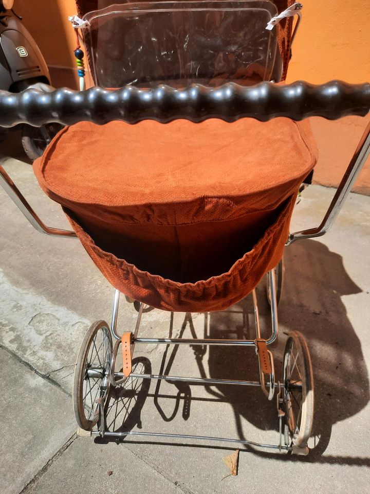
nearer the camera, the scooter wheel at (38, 138) or the pram spoked wheel at (298, 388)	the pram spoked wheel
the chrome tubular strut at (185, 437) overall length	379 mm
viewer distance to the chrome tubular strut at (185, 437)	913 mm
est. distance the scooter wheel at (38, 138) to the pram spoked wheel at (298, 388)	1336 mm
